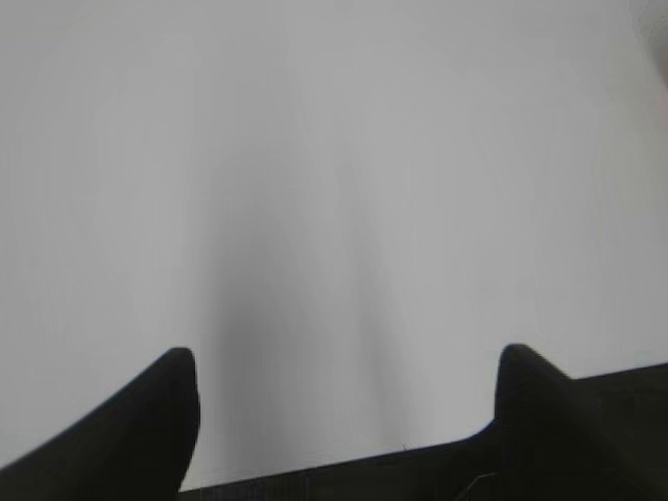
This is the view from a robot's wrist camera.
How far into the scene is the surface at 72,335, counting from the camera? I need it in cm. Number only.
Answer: 39
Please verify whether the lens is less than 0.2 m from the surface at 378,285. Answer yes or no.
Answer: No.
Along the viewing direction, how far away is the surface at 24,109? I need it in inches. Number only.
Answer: 18
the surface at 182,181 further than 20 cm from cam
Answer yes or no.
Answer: Yes.
